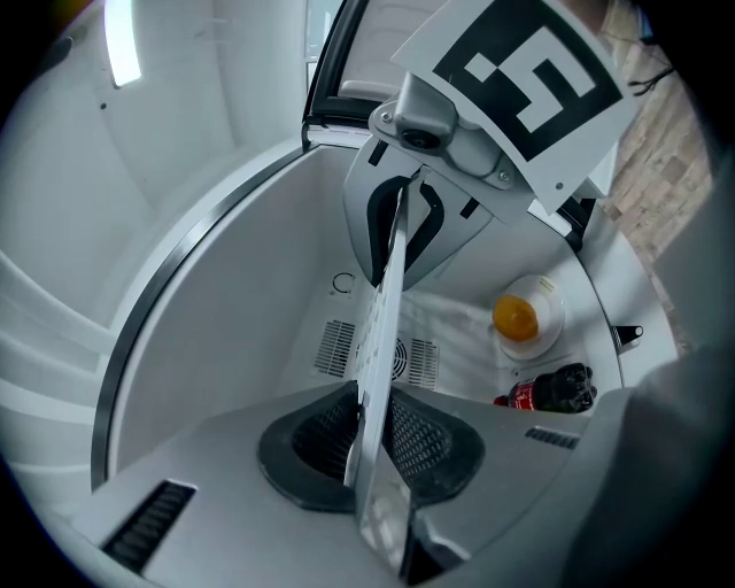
Measured from the camera, the orange at (518, 319) is 24.7 cm away.
The depth of the spot at (268, 188) is 12.7 cm.
The distance from the camera to the spot at (299, 262) comes out to 23.0 cm.
